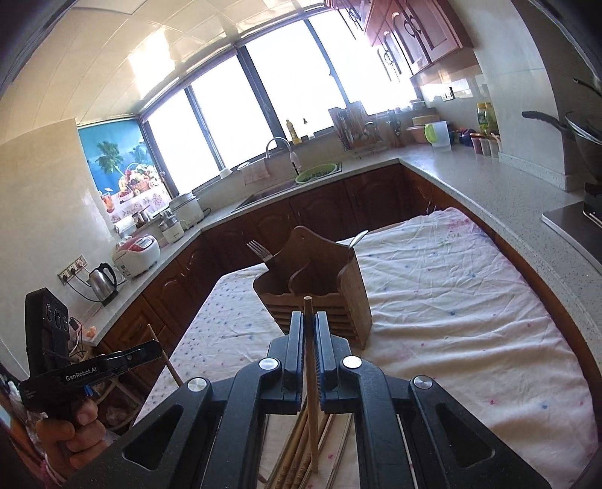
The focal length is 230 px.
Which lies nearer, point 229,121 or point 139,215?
point 139,215

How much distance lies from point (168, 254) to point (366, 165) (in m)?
1.356

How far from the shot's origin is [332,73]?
149.7cm

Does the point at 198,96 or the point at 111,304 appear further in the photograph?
the point at 198,96

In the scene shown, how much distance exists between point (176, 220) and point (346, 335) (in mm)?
1707

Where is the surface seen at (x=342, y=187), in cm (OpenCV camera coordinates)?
(21.6, -41.8, 130.5)

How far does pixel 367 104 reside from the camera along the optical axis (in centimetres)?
160.2

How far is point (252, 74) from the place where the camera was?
1.562m

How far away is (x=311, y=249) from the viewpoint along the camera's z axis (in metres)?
0.340

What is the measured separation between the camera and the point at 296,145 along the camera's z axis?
170.3 centimetres

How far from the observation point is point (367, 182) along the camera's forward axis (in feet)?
4.147

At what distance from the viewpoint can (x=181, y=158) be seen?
2.048 meters

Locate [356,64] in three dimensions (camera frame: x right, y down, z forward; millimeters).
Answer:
(427, -1656, 1423)

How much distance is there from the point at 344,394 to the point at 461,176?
80.6 cm

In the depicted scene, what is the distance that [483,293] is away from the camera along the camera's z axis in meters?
0.301

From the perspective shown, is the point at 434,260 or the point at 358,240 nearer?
the point at 434,260

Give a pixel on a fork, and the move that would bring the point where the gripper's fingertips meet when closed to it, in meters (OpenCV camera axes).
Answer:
(260, 251), offset (-0.077, -0.048, 0.251)

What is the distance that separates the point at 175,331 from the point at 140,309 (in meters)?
0.260
